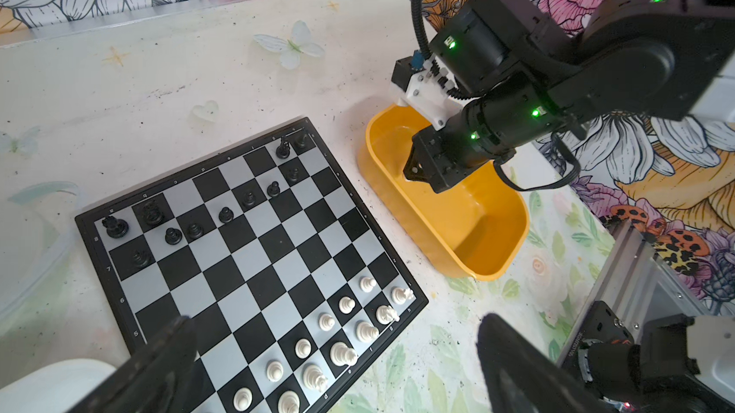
**Question:** Find the square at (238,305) in the image. Is the yellow tray at (466,225) to the right or left of it?
**Answer:** Right.

**Question:** Direction check: does moving the board at (270,268) to the yellow tray at (466,225) mean going left or right in the image?
**Answer:** Right.

**Question:** Which way in the image, up or down, should the robot move the yellow tray at (466,225) to put it at the square?
**Answer:** Down.

**Question:** Tell me whether the yellow tray at (466,225) has to head closer to the camera or farther from the camera to reach the square.
**Answer:** Closer.

